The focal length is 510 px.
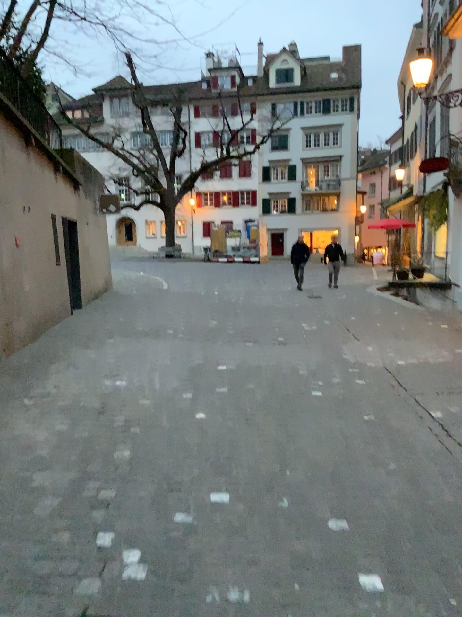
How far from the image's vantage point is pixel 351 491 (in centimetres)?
287

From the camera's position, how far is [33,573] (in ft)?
6.90

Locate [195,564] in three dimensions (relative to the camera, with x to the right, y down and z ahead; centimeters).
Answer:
(-15, 111, 217)

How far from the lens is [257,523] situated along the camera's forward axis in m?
2.52

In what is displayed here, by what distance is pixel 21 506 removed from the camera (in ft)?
8.69

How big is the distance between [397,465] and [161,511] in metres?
1.54

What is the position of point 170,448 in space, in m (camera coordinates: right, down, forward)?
(-0.40, 0.98, 3.43)

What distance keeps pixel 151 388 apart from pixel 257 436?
1.51m

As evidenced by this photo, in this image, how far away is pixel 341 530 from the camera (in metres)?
2.47

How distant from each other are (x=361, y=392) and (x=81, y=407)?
2527 millimetres

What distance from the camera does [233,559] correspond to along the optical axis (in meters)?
2.22

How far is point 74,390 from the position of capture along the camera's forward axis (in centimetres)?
474

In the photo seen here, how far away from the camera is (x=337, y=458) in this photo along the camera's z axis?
3326 mm

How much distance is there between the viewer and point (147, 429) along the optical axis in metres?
3.78

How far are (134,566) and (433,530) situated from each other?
143 centimetres

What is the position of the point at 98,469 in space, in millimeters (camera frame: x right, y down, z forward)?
(-791, 1012, 3076)
